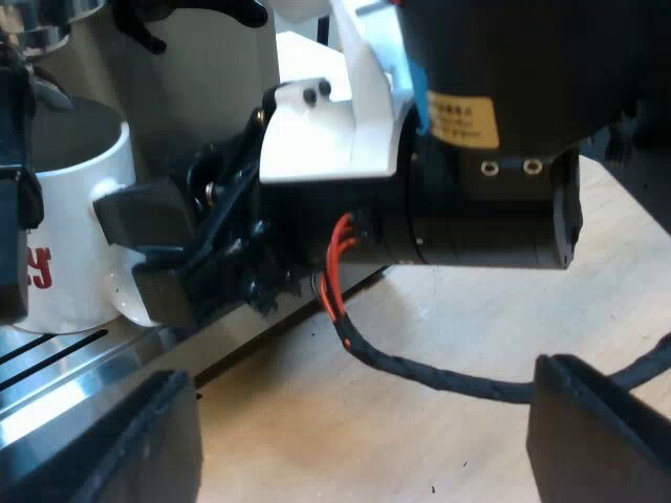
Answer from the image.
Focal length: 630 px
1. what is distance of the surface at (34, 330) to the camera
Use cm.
32.4
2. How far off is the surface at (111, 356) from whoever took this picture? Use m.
0.314
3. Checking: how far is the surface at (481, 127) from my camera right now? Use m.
0.172
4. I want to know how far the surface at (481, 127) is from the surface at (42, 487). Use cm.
13.6
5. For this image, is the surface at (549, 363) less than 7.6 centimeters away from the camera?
No.
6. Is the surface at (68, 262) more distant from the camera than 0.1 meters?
Yes.
